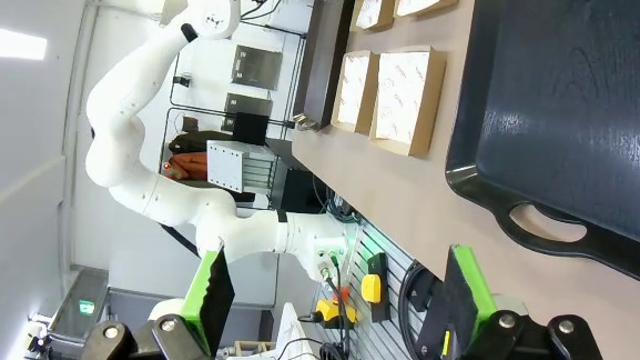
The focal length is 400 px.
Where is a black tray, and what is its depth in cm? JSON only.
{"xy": [567, 129], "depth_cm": 30.0}
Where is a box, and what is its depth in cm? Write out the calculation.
Location: (409, 80)
Edge pixels: (400, 153), (414, 46)
Apparent size = √((414 − 400)² + (153 − 46)²) = 108 px
True size ≈ 14.8 cm
Depth = focal length × true size ÷ apparent size = 400 × 14.8 ÷ 108 = 54.8 cm
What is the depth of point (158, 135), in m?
4.117
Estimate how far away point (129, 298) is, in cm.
416.7
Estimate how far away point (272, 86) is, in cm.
445.4
